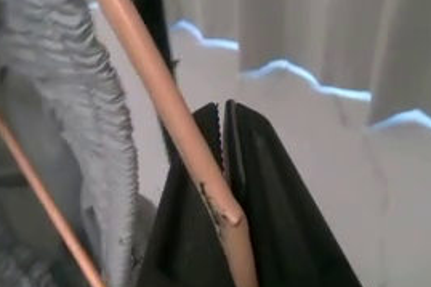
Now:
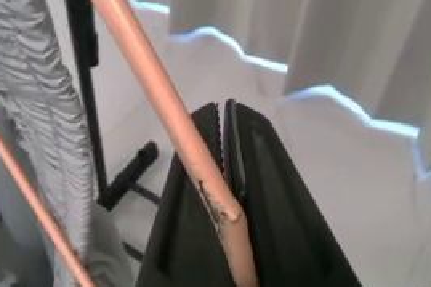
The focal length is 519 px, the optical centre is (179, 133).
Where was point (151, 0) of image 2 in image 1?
[218, 37]
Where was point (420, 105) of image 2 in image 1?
out of view
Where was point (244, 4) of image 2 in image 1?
[316, 29]
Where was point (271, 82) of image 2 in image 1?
[354, 113]
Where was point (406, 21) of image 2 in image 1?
out of view
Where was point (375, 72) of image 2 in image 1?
out of view
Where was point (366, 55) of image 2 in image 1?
out of view
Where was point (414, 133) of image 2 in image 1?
out of view
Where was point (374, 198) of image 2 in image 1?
out of view
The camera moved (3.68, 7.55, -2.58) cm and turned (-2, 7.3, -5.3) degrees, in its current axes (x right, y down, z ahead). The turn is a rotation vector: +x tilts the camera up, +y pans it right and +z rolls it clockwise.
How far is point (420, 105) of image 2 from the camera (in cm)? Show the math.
In image 1: out of view, so can't triangulate
Estimated depth ≈ 135.2 cm
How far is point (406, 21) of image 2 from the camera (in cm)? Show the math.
In image 1: out of view, so can't triangulate
Estimated depth ≈ 120.8 cm
